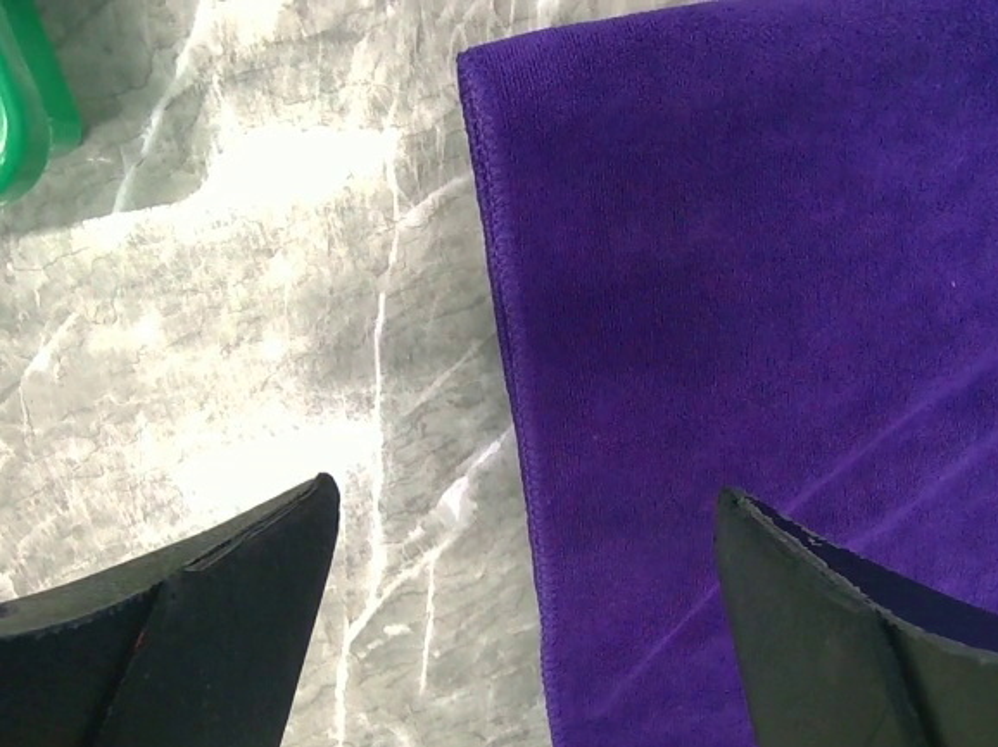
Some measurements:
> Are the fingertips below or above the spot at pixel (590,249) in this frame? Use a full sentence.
In the frame, the fingertips are below the spot at pixel (590,249).
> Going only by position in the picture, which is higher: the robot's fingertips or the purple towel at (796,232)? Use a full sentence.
In the picture, the purple towel at (796,232) appears higher than the robot's fingertips.
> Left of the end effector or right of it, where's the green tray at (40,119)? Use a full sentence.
Measured against the claw, the green tray at (40,119) lies left.
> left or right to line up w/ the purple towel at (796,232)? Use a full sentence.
The purple towel at (796,232) lies to the gripper's right.
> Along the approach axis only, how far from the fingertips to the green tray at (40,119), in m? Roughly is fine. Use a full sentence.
The along-axis distance from the fingertips to the green tray at (40,119) works out to 0.06 m.
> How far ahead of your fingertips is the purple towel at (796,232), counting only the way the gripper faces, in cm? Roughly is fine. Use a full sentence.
Projected onto the approach axis, the distance from the fingertips to the purple towel at (796,232) comes to 11 cm.
